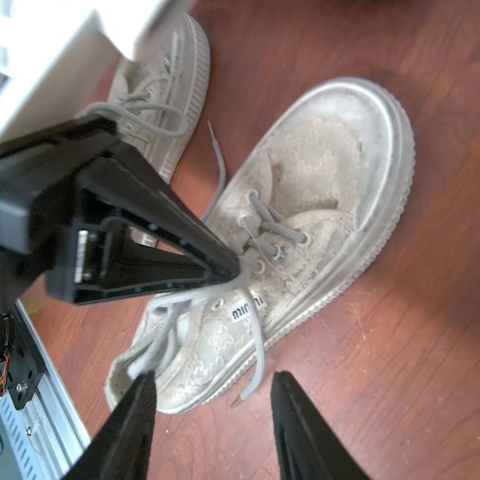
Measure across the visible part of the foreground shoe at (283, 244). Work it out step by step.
Physical size ≈ 21.5 cm
Edge pixels: (164, 411), (391, 96)
Apparent size = √((391 − 164)² + (411 − 96)²) = 388 px
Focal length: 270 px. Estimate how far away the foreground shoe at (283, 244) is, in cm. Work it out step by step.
Distance = focal length × physical size / apparent size = 270 × 21.5 / 388 = 15.0 cm
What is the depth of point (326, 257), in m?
0.147
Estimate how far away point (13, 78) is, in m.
0.091
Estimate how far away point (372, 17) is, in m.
0.185
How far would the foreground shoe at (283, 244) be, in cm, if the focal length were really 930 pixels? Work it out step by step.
Distance = focal length × physical size / apparent size = 930 × 21.5 / 388 = 51.5 cm
